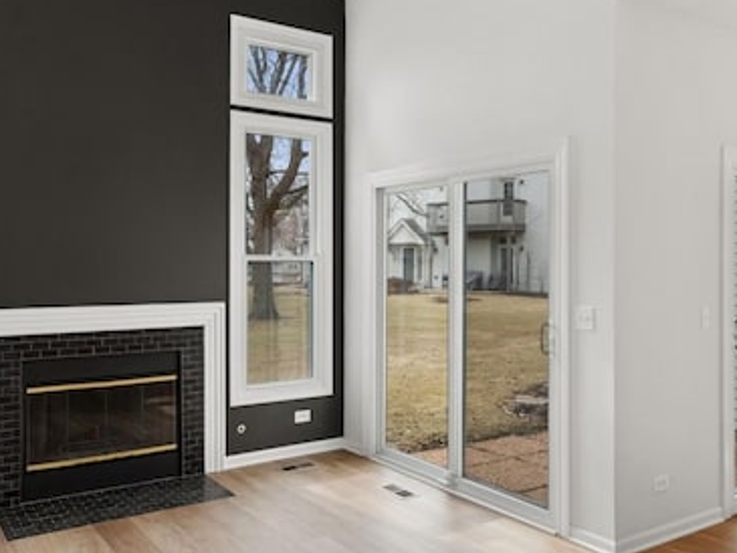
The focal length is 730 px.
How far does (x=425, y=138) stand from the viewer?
4.88m

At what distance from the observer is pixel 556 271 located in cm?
395

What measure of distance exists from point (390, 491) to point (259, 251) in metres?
1.91

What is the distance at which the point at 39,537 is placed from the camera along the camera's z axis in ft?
12.8

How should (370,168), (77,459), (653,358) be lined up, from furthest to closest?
1. (370,168)
2. (77,459)
3. (653,358)

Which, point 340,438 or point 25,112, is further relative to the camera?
point 340,438

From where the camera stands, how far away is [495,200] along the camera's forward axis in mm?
4427

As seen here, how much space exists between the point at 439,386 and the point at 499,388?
0.55m

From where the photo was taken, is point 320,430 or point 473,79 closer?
point 473,79

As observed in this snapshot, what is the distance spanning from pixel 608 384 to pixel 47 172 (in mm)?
3436

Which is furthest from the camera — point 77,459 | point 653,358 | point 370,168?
point 370,168

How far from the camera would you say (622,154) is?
366 centimetres

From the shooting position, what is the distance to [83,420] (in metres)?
4.61

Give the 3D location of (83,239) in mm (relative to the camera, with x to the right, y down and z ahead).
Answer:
(-1778, -236, 4554)

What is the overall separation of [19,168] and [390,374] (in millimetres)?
2805

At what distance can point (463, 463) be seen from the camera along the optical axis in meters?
4.70

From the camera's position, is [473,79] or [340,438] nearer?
[473,79]

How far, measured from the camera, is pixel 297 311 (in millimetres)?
5543

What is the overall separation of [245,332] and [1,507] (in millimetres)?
1830

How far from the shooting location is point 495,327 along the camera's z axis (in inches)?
177

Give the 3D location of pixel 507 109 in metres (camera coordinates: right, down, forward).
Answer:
(0.81, -0.97, 4.24)

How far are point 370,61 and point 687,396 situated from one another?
10.3ft

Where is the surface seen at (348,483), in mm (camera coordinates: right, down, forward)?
(-134, 1346, 4859)
